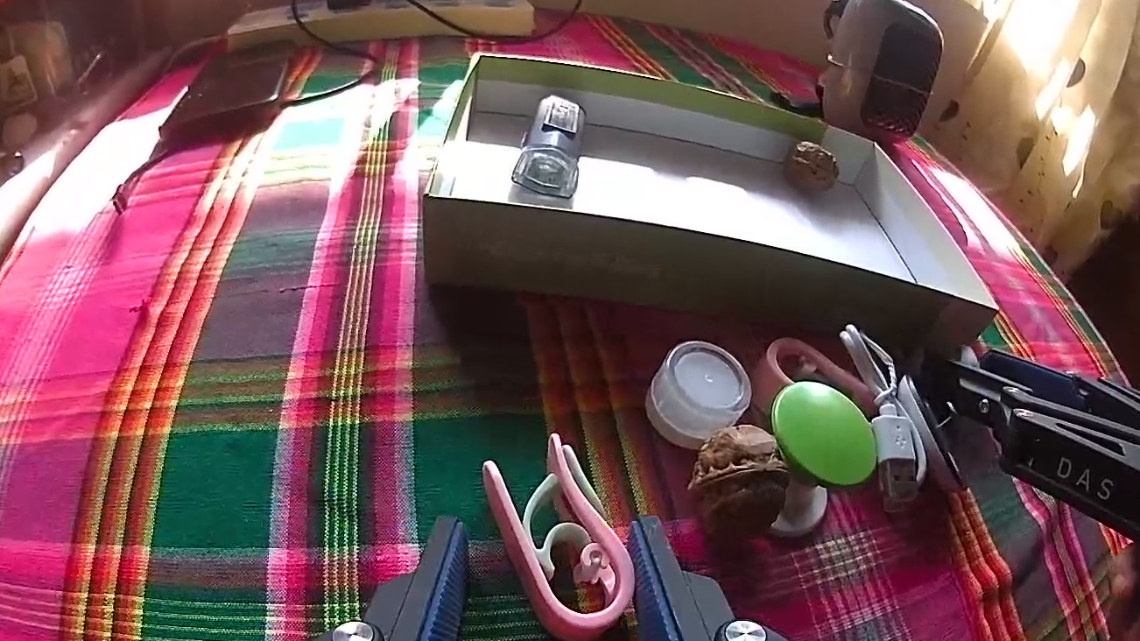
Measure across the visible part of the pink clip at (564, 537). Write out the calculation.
Physical size ≈ 2.3 cm
Opposite edges: (512, 562), (604, 519)
Size in pixels = sqrt((604 - 512)^2 + (562 - 519)^2) = 102 px
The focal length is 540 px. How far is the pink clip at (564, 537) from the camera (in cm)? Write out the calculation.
Distance from the camera = focal length * physical size / size in pixels = 540 * 2.3 / 102 = 12.2 cm
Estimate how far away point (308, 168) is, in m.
0.220
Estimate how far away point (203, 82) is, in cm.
26.5
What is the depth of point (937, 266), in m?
0.215
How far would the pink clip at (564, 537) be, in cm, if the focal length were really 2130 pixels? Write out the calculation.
Distance from the camera = focal length * physical size / size in pixels = 2130 * 2.3 / 102 = 48.0 cm
